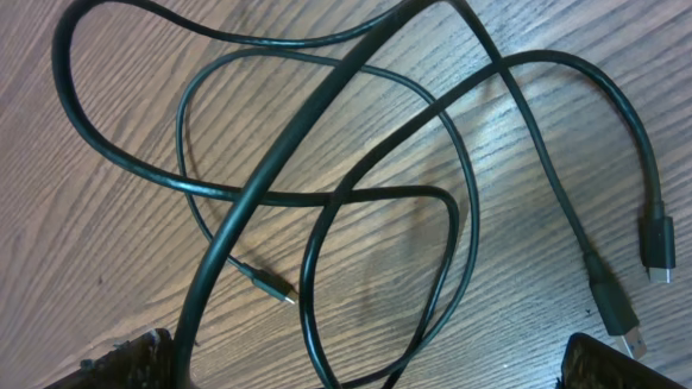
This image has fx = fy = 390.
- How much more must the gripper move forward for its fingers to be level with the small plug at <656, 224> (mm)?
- 78 millimetres or so.
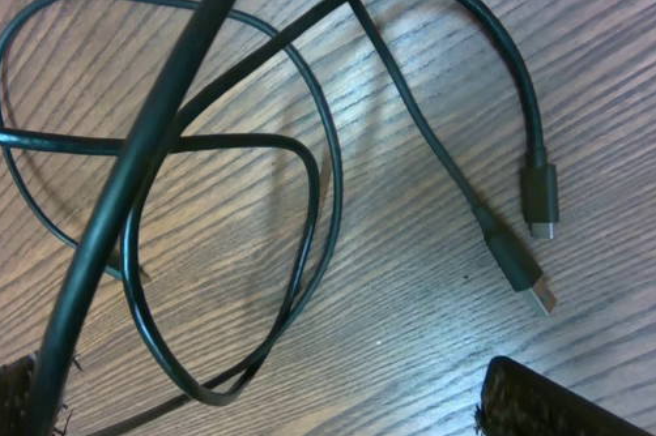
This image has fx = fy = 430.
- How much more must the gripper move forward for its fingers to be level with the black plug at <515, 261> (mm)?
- 80 millimetres or so.
